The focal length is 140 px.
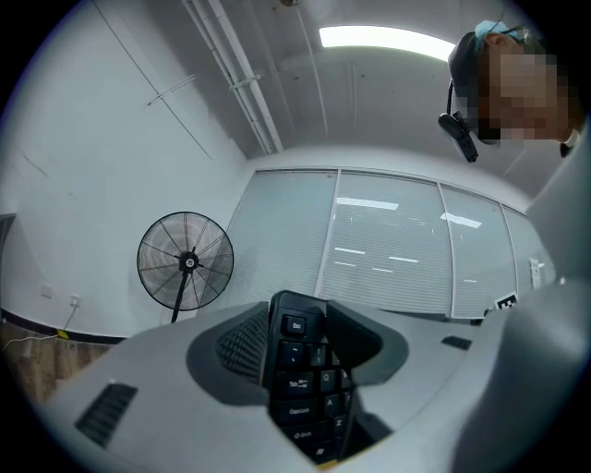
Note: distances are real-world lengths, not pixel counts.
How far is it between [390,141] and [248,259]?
2.169 metres

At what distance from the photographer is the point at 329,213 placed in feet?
3.936

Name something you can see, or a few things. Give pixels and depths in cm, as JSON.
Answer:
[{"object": "standing fan", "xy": [186, 264], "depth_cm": 86.0}]

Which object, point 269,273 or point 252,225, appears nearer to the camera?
point 269,273

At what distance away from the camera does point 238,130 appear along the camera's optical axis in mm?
1557

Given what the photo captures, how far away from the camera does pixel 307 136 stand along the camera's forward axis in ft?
5.762

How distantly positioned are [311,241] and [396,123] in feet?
7.212

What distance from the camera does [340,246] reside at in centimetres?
106.2

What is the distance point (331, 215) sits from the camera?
1.187 m

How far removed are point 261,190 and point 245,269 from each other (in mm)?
885

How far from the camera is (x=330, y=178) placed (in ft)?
4.466

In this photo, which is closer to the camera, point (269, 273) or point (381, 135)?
point (269, 273)

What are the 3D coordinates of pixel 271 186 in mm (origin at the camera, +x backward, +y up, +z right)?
(-1507, 571, -284)

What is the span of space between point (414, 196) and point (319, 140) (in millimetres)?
1350

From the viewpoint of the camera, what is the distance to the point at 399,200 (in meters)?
1.090

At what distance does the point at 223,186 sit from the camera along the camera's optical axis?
1.447 meters

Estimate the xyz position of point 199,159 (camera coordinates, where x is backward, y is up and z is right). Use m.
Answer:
(-1.128, 0.781, -0.990)
